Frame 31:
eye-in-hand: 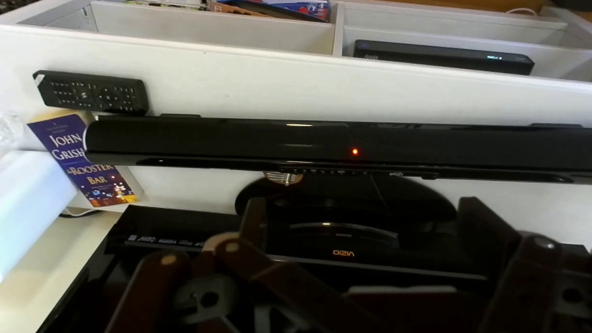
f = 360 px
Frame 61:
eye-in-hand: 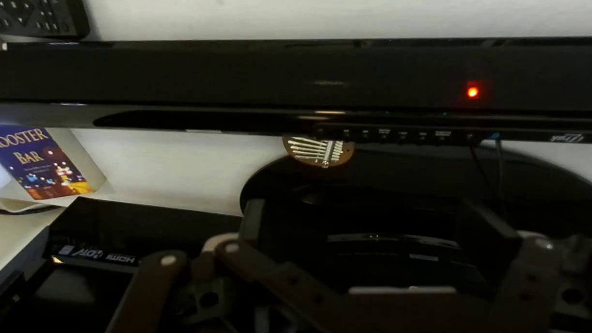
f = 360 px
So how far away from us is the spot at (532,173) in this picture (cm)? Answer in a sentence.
The spot at (532,173) sits 33.0 cm from the camera.
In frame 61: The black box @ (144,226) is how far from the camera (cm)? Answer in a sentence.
The black box @ (144,226) appears at a camera distance of 38.1 cm.
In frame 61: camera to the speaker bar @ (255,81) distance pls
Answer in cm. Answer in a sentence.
The camera depth at the speaker bar @ (255,81) is 26.4 cm.
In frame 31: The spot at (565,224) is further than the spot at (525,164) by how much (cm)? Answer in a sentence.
From the camera, the spot at (565,224) is more distant than the spot at (525,164) by 13.9 cm.
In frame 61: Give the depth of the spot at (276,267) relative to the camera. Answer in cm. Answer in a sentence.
The distance from the camera to the spot at (276,267) is 9.6 cm.
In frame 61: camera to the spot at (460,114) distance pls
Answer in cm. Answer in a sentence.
The camera depth at the spot at (460,114) is 23.2 cm.
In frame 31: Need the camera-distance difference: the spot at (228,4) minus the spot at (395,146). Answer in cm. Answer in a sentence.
The additional distance from the camera to the spot at (228,4), beyond the spot at (395,146), is 33.1 cm.
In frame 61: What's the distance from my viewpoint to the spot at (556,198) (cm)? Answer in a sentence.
Measured from the camera, the spot at (556,198) is 33.5 cm away.
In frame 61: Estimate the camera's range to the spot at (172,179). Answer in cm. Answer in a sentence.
Judging by eye, the spot at (172,179) is 44.3 cm from the camera.
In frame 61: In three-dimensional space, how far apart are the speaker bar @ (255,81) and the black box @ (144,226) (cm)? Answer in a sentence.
The distance of the speaker bar @ (255,81) from the black box @ (144,226) is about 21.7 cm.
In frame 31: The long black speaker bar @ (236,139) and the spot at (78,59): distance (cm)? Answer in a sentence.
Going straight from the long black speaker bar @ (236,139) to the spot at (78,59) covers 26.8 cm.
